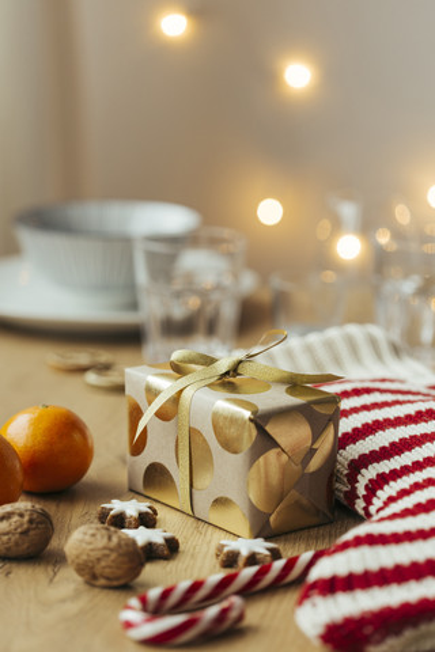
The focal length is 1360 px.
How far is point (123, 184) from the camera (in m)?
1.428
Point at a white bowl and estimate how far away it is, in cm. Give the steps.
Position in the image: (95, 243)
Opposite edges: (25, 254), (199, 224)
Size in pixels = sqrt((199 - 25)**2 + (254 - 224)**2) = 177 px
Real size ~ 14.1 cm
Distance from the camera = focal length * real size / size in pixels = 1360 * 14.1 / 177 = 108.3 cm
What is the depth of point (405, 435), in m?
0.709
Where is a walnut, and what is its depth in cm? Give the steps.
Position in the image: (103, 556)
Opposite edges: (67, 541), (140, 569)
Size in pixels = sqrt((140 - 67)**2 + (569 - 541)**2) = 78 px
Real size ~ 3.6 cm
Distance from the camera = focal length * real size / size in pixels = 1360 * 3.6 / 78 = 62.8 cm
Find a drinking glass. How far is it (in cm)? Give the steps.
Position in the image: (189, 291)
Opposite edges: (166, 360), (203, 227)
Size in pixels = sqrt((203 - 166)**2 + (360 - 227)**2) = 138 px
Real size ~ 10.6 cm
Distance from the camera = focal length * real size / size in pixels = 1360 * 10.6 / 138 = 104.5 cm
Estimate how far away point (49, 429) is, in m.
0.729
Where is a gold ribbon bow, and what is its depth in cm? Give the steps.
Position in the image: (207, 375)
Opposite edges: (136, 438), (286, 332)
Size in pixels = sqrt((286 - 136)**2 + (438 - 332)**2) = 184 px
Real size ~ 9.4 cm
Distance from the camera = focal length * real size / size in pixels = 1360 * 9.4 / 184 = 69.5 cm
